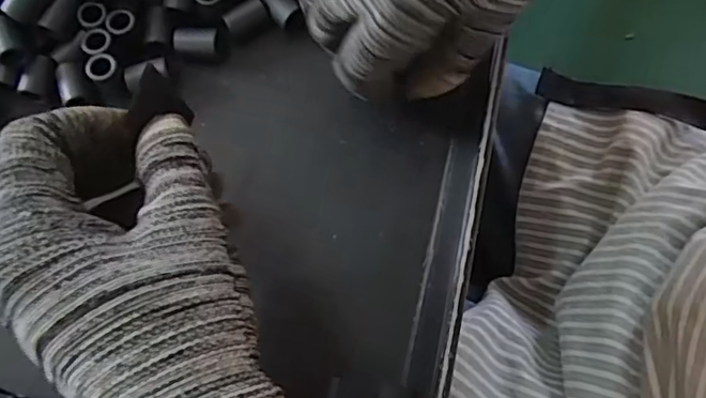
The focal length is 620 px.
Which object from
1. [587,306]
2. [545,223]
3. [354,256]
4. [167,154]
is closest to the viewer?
[167,154]

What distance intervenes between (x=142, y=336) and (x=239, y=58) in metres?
0.171

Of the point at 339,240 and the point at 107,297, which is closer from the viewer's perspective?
the point at 107,297

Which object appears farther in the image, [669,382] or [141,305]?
[669,382]

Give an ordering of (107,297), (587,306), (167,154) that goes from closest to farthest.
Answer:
1. (107,297)
2. (167,154)
3. (587,306)

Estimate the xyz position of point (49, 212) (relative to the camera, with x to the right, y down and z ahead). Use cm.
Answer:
(-8.4, 0.4, 17.2)

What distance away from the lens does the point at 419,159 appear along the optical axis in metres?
0.278

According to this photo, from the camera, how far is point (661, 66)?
2.875ft

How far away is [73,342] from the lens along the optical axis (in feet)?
0.533

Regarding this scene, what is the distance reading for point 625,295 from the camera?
354 millimetres

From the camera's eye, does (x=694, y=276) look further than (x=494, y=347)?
No

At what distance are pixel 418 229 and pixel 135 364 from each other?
0.140 m

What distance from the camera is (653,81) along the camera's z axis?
2.912 feet

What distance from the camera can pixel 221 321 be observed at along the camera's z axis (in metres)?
0.170

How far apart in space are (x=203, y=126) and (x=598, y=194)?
0.276m

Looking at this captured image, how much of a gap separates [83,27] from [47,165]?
129 mm

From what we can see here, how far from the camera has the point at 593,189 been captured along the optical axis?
0.423 metres

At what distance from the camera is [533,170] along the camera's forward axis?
44.2 cm

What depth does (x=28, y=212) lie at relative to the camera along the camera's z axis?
0.171 meters

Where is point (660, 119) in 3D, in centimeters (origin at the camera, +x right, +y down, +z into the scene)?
(21.5, -5.6, 43.2)

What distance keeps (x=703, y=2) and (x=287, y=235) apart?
2.554 ft

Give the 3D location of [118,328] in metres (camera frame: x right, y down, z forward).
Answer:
(-0.061, 0.034, 0.160)

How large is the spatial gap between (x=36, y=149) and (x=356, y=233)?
132 mm
